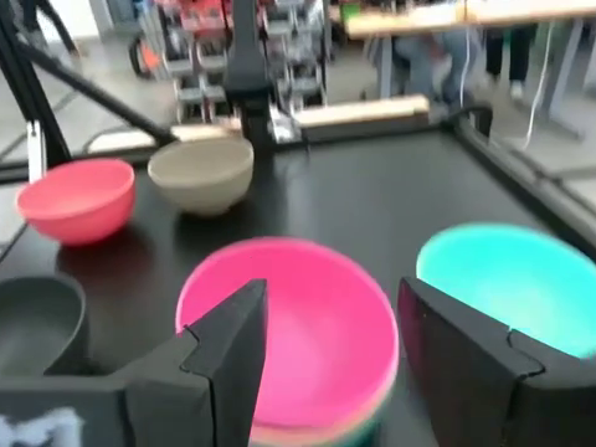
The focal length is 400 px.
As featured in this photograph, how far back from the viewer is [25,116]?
653 mm

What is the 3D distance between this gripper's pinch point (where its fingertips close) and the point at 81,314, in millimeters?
302

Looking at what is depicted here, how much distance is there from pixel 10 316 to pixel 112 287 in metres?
0.11

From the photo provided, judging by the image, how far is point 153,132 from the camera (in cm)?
71.4

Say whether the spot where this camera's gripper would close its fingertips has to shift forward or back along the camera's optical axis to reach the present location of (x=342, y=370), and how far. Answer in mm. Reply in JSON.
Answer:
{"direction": "forward", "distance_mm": 185}

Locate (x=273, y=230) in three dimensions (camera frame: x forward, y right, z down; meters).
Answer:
(0.539, -0.033, 0.009)

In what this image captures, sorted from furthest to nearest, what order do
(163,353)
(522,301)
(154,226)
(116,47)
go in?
(116,47), (154,226), (522,301), (163,353)

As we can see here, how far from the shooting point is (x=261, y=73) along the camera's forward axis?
66.5 centimetres

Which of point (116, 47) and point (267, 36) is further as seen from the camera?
point (116, 47)

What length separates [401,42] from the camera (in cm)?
253.1

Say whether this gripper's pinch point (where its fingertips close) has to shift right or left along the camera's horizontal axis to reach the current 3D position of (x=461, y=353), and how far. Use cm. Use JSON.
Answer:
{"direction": "right", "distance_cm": 2.0}

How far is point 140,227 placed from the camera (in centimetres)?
56.8

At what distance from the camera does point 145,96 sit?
3.53 metres

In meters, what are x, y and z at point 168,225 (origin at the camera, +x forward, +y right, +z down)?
(0.566, -0.185, 0.003)

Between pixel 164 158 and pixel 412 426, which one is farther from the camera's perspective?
pixel 164 158

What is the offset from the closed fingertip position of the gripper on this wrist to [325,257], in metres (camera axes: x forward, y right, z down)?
(0.219, 0.013, 0.009)

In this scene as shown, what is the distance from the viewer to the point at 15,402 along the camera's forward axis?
3.4cm

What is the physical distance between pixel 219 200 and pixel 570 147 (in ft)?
8.51

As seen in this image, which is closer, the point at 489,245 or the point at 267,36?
the point at 489,245

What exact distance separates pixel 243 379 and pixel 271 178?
59.1 cm

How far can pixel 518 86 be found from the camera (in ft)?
10.34

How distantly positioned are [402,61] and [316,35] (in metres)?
0.71

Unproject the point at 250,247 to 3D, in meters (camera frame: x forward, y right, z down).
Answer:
(0.323, -0.039, 0.020)

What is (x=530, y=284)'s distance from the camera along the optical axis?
0.38 metres

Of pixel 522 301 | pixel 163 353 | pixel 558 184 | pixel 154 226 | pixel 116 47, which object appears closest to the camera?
pixel 163 353

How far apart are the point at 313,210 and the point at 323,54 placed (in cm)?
194.8

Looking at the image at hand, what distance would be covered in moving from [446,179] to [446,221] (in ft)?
0.37
